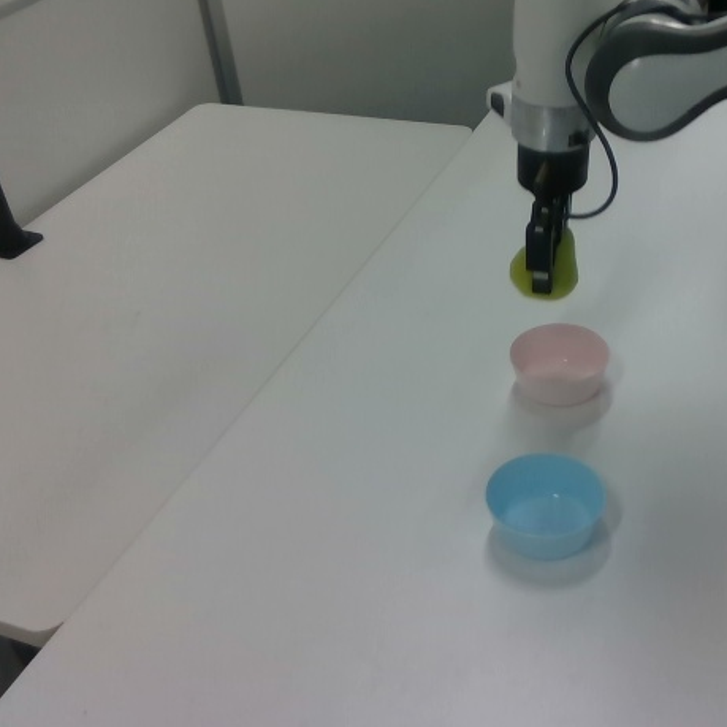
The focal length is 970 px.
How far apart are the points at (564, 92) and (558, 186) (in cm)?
10.3
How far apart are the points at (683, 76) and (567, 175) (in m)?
0.200
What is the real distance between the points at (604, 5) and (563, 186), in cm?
18.2
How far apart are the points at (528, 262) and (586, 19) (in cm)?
25.3
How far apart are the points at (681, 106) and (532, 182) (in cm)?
21.0
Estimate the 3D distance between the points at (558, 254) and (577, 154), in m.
0.168
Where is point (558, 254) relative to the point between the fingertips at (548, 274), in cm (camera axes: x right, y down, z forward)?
1.3, -2.5, 1.7
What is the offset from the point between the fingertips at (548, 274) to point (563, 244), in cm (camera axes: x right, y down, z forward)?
1.7, -3.5, 0.7
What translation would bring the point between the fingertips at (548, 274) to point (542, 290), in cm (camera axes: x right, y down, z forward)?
-1.1, 2.0, -3.9
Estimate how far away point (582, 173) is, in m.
0.982
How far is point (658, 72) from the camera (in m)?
0.790
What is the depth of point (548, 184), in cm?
97.7
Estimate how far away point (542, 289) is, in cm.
105.1
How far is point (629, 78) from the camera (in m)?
0.796
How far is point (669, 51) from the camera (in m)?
0.787
